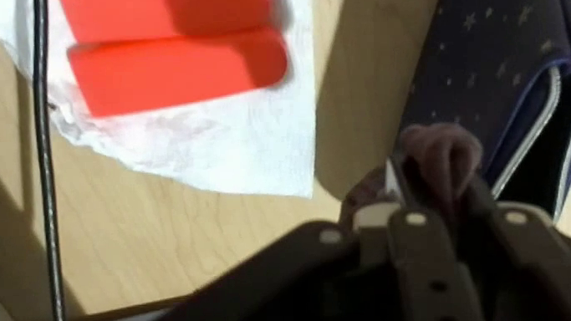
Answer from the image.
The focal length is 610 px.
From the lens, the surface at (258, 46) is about 0.322 m away.
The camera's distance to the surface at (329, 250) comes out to 0.116 m.
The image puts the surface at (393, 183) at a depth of 0.155 m.
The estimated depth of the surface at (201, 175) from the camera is 0.380 m.
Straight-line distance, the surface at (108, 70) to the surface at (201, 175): 0.085 m.
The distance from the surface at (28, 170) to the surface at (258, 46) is 0.188 m.
